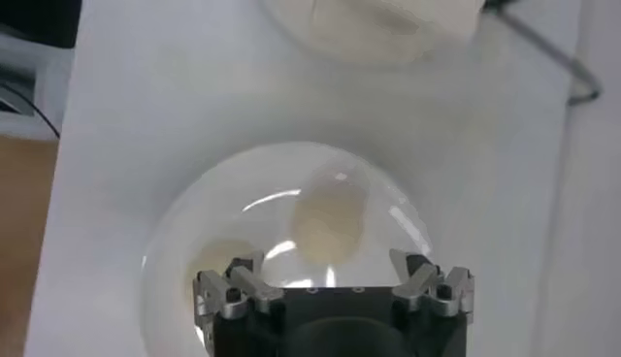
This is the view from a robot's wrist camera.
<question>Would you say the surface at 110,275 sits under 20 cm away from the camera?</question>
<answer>no</answer>
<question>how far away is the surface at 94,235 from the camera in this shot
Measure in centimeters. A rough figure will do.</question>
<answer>Around 31 cm.</answer>
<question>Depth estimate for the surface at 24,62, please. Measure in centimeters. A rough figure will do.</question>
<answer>It's about 73 cm away.</answer>
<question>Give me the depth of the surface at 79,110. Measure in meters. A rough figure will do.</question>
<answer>Somewhere near 0.31 m.</answer>
